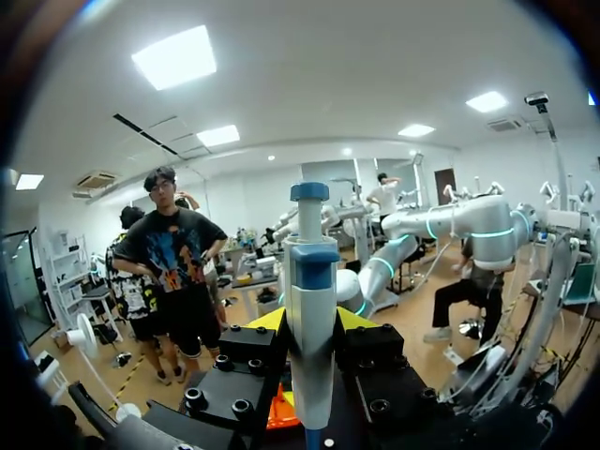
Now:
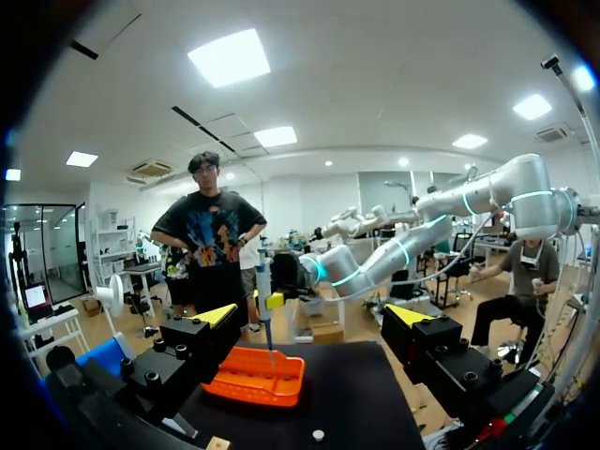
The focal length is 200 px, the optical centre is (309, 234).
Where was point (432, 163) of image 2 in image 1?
[377, 151]
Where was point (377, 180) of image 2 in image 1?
[321, 172]
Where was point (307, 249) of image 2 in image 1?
[260, 253]
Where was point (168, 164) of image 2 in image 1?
[111, 174]
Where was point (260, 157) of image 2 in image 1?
[202, 157]
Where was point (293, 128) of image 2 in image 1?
[236, 127]
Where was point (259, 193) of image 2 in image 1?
[202, 193]
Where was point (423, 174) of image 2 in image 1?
[367, 162]
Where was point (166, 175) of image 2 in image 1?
[110, 185]
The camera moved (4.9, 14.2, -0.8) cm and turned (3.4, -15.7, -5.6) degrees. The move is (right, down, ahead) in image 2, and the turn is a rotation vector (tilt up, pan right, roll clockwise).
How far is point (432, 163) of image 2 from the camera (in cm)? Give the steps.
Match in image 1: (377, 151)
Lens distortion: too large to triangulate
Depth ≈ 416.7 cm
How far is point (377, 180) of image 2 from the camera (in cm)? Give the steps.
Match in image 1: (321, 172)
Lens distortion: small
Without the rotation = (321, 172) rotated by (-3.4, 15.7, 5.6) degrees = (383, 186)
Shift in x = 383 − 377 = 6 px, too small to triangulate
Depth ≈ 514.2 cm
